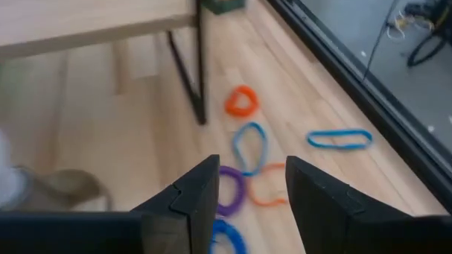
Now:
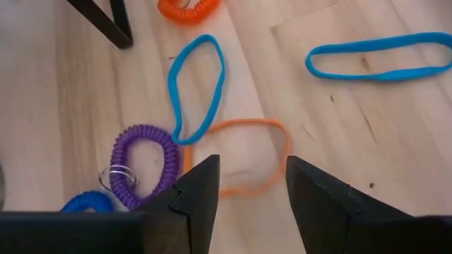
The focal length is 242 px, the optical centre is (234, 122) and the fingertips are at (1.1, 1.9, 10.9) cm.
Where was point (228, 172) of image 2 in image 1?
[273, 192]
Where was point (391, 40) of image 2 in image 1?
[342, 131]
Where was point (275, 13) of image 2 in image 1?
[287, 116]
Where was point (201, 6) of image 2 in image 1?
[247, 108]
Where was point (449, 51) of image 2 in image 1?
[367, 138]
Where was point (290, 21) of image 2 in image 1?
[295, 120]
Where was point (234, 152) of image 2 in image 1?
[275, 181]
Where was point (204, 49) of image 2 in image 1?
[251, 129]
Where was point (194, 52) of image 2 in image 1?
[246, 130]
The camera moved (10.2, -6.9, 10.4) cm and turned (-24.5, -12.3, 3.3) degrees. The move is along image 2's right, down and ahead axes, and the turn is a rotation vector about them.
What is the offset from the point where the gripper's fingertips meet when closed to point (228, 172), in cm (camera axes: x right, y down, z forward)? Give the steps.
Match in image 1: (273, 192)
Lens distortion: small
With the camera's turn undone = (273, 192) rotated by (24.5, 12.3, -3.3) degrees = (329, 83)
Shift in x = 329 − 228 = 101 px
Pixels from centre = 329 − 234 = 95 px
Depth = (focal length × move right − pixels from centre × move ahead) / shift = (242 × 10.2 − 95 × 10.4) / 101 = (2468.4 − 988) / 101 = 1480.4 / 101 = 14.7 cm
Right of the camera = (x − centre x) × depth / focal length = (228 − 234) × 14.7 / 242 = -0.4 cm
Down from the camera = (y − centre y) × depth / focal length = (172 − 122) × 14.7 / 242 = 3.0 cm
Offset = (right, down, depth) − fingertips = (-0.4, 3.0, 14.7) − (1.1, 1.9, 10.9) = (-1.5, 1.1, 3.8) cm
Is that point where the fingertips would close? no
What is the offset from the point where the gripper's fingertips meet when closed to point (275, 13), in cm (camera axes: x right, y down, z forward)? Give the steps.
Match in image 1: (287, 116)
Lens distortion: small
With the camera's turn undone = (287, 116) rotated by (24.5, 12.3, -3.3) degrees = (352, -7)
Shift in x = 352 − 275 = 77 px
Pixels from centre = 352 − 234 = 118 px
Depth = (focal length × move right − pixels from centre × move ahead) / shift = (242 × 10.2 − 118 × 10.4) / 77 = (2468.4 − 1227.2) / 77 = 1241.2 / 77 = 16.1 cm
Right of the camera = (x − centre x) × depth / focal length = (275 − 234) × 16.1 / 242 = 2.7 cm
Down from the camera = (y − centre y) × depth / focal length = (13 − 122) × 16.1 / 242 = -7.3 cm
Offset = (right, down, depth) − fingertips = (2.7, -7.3, 16.1) − (1.1, 1.9, 10.9) = (1.6, -9.2, 5.2) cm
Is that point where the fingertips would close? no
